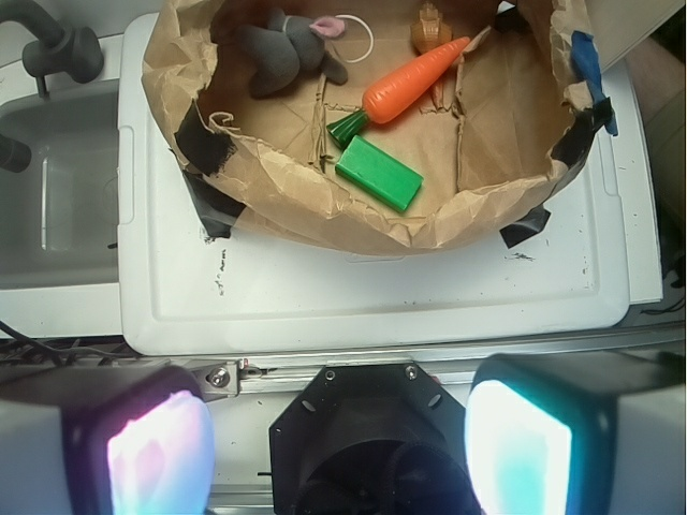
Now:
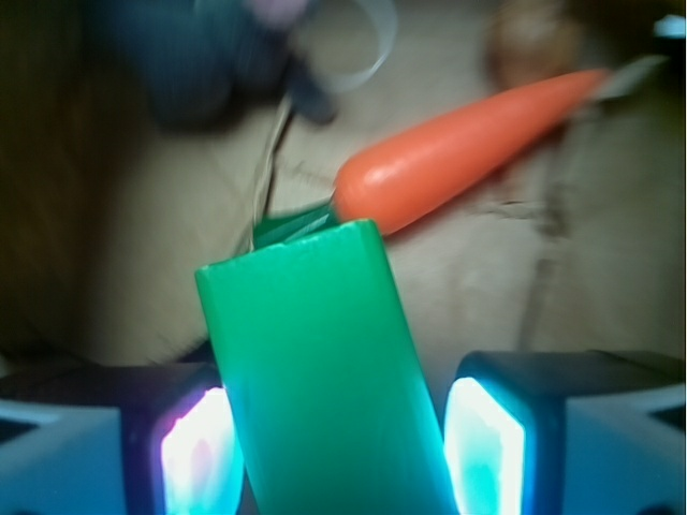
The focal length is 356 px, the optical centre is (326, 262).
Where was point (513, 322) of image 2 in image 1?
[450, 158]
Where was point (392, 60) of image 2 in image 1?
[369, 49]
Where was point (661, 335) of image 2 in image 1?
[519, 150]
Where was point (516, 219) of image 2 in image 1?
[442, 113]
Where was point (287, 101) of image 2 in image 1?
[324, 75]
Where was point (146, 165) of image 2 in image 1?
[252, 118]
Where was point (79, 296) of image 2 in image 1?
hidden
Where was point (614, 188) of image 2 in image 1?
[483, 91]
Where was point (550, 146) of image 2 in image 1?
[450, 77]
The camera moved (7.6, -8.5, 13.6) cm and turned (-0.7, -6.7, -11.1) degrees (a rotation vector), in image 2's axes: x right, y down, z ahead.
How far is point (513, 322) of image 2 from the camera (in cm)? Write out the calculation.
In image 1: (450, 158)
Lens distortion: small
Without the rotation = (450, 158) rotated by (0.7, 6.7, 11.1) degrees = (519, 179)
Disparity in y = 179 - 322 = -143 px
Pixels from centre = 179 - 262 = -83 px
Depth = (focal length * move down - pixels from centre * move ahead) / disparity = (356 * (-8.5) - (-83) * 13.6) / (-143) = (-3026 - (-1128.8)) / (-143) = -1897.2 / (-143) = 13.3 cm
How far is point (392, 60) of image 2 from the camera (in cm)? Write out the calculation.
In image 1: (369, 49)
Lens distortion: too large to triangulate
Depth ~ 14.3 cm
